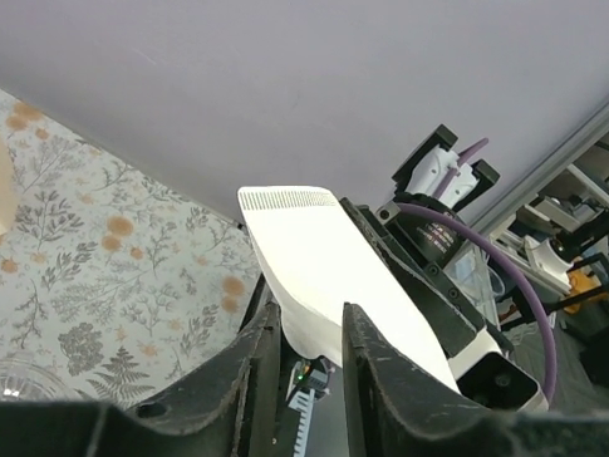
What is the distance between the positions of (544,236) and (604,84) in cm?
80.7

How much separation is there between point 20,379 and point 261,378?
37.5 cm

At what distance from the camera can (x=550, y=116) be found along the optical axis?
2.587 feet

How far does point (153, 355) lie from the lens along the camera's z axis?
660 millimetres

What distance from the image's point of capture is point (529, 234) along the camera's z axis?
4.844 feet

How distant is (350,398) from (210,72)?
789 mm

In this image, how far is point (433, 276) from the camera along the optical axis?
11.64 inches

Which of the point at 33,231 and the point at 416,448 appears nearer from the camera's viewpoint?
the point at 416,448

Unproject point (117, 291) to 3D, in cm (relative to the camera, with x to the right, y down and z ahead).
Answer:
(-26.4, 9.0, 69.5)

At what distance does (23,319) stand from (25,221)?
15.9cm

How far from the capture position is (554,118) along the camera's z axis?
31.12 inches

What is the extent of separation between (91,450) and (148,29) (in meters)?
0.86

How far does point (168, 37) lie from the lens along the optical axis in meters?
0.80

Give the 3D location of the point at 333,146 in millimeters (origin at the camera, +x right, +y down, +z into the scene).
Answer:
(51, -144, 871)

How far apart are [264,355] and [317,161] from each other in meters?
0.81

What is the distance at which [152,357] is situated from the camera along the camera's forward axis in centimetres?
65.8

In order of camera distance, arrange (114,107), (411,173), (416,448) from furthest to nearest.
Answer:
(114,107)
(411,173)
(416,448)

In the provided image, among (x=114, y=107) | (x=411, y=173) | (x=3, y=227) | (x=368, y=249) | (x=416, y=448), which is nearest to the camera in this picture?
(x=416, y=448)

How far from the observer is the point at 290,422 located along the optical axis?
700 mm

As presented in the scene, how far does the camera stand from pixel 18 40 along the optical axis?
835mm

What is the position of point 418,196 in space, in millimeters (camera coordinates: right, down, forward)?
(91, -25, 393)

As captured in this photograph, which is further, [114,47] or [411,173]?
[114,47]
